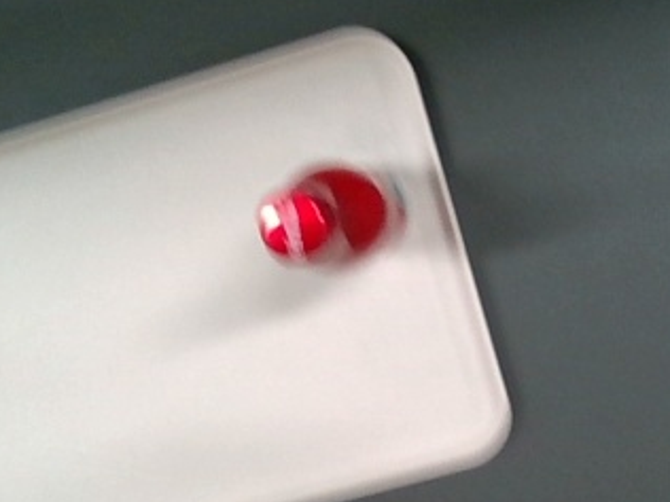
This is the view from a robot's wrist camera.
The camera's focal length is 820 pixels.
<question>What distance separates the point at (393, 149) from the camera? I need it in centimetres.</question>
<answer>49.0 cm</answer>
<question>Along the viewing direction, how far away is the tray @ (98, 409)? I need it in centimetres.</question>
<answer>53.4 cm</answer>
<question>distance from camera to the point at (637, 94)? I need it in centimetres.</question>
<answer>46.5 cm</answer>
<question>Camera-to-point at (43, 204) range? I need it in centimetres.</question>
<answer>52.9 cm</answer>
<question>Depth to the point at (28, 278), please. I need it in centimetres.</question>
<answer>53.4 cm</answer>
